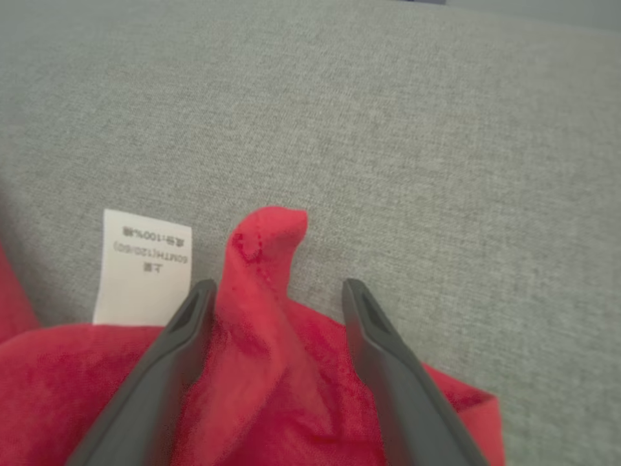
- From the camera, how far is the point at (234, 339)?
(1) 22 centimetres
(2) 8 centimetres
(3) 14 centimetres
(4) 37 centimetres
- 2
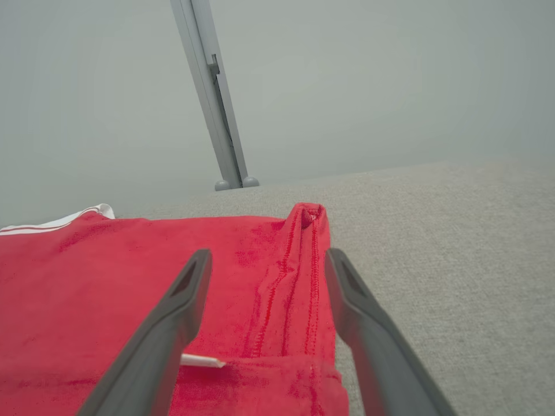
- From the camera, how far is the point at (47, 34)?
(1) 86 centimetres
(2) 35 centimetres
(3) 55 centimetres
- 3
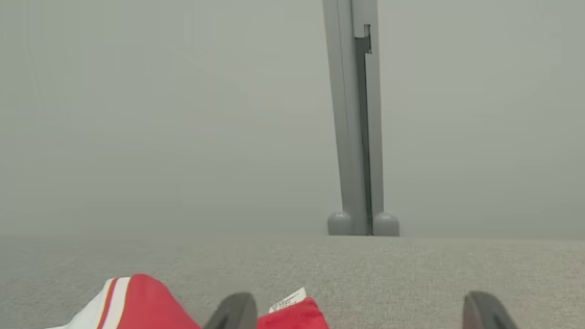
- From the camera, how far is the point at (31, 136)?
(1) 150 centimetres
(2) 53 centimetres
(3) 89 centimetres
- 3
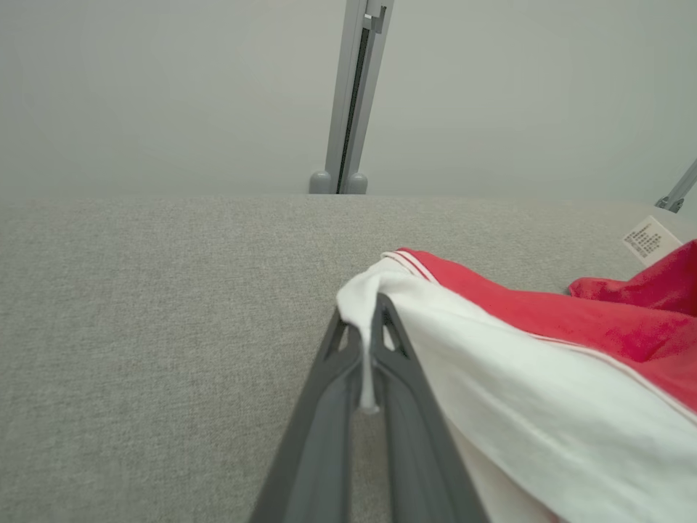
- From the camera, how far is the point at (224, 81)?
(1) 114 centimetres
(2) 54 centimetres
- 2
